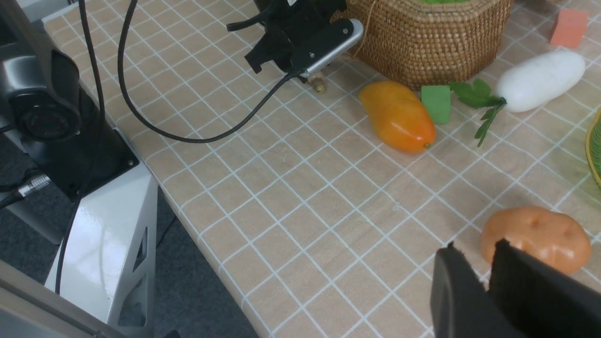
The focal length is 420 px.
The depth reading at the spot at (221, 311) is one hundred thirty-two centimetres.
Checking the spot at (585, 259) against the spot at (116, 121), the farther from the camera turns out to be the spot at (116, 121).
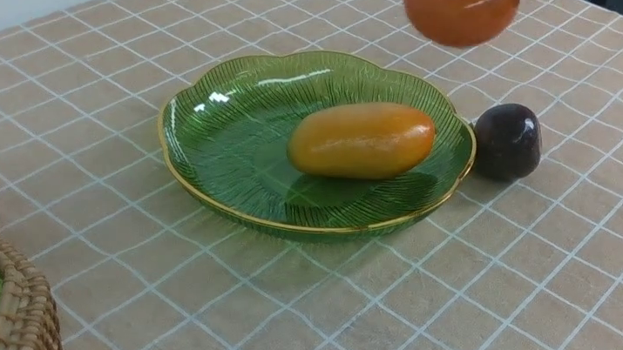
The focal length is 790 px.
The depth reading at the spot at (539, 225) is sixty-three centimetres.
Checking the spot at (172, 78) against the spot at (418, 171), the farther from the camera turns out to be the spot at (172, 78).
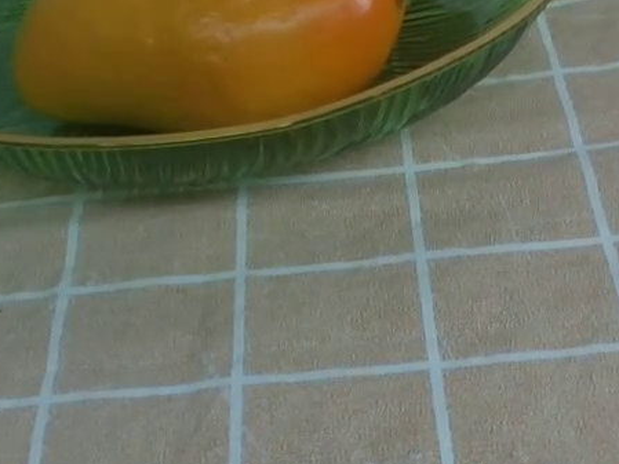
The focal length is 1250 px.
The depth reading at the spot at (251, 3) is thirty-three centimetres.
